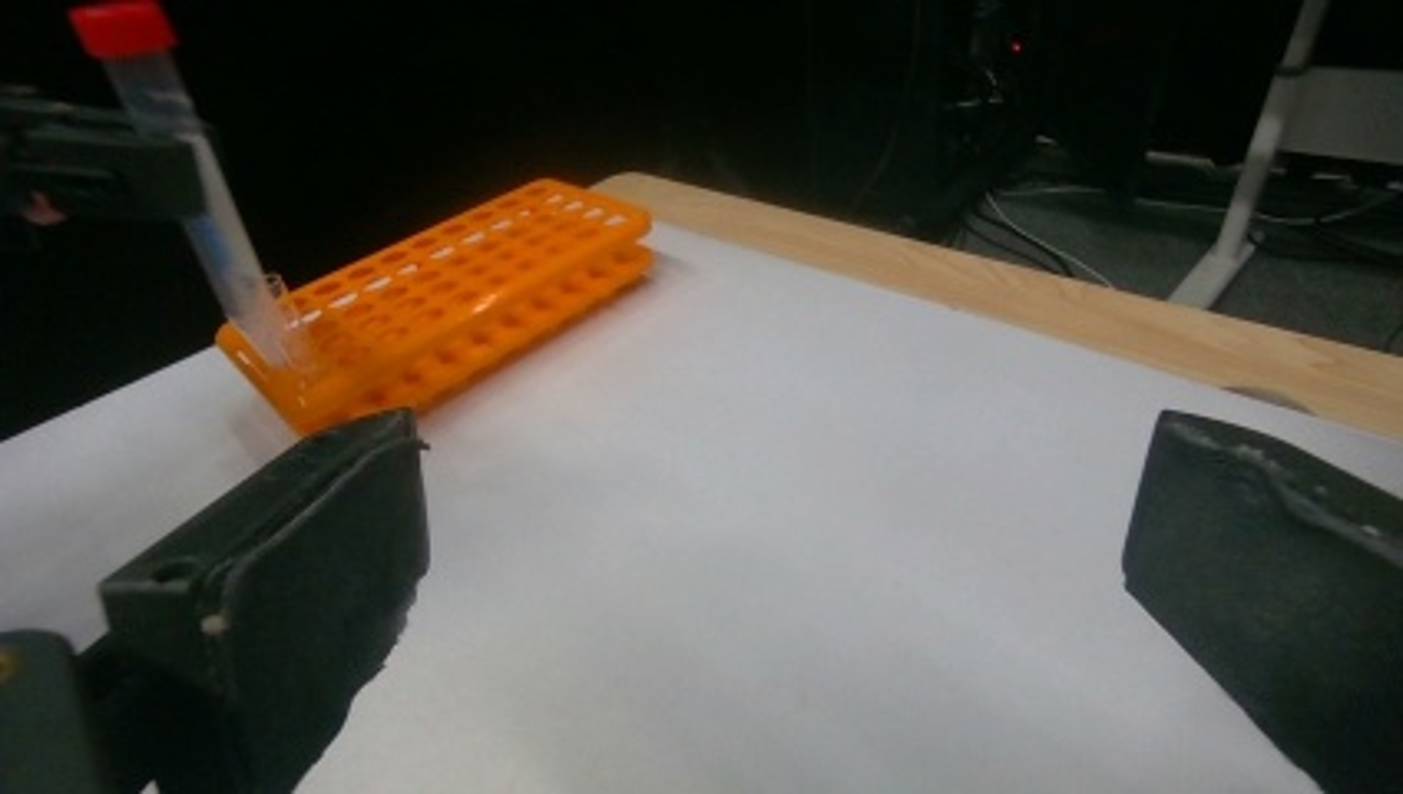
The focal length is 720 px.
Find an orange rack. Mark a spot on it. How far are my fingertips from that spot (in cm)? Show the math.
Where the fingertips would meet: at (756, 451), depth ≈ 11.2 cm
Orange rack: at (454, 282), depth ≈ 41.9 cm
Forward = object depth − fingertip depth = 41.9 − 11.2 = 30.7 cm
Right of the fingertips ≈ -15.1 cm
Down from the fingertips ≈ -7.6 cm
Total distance = √(forward² + right² + down²) = √(30.7² + (-15.1)² + (-7.6)²) = 35.0 cm
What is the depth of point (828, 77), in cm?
146.4
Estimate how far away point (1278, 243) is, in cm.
152.8
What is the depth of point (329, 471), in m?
0.07
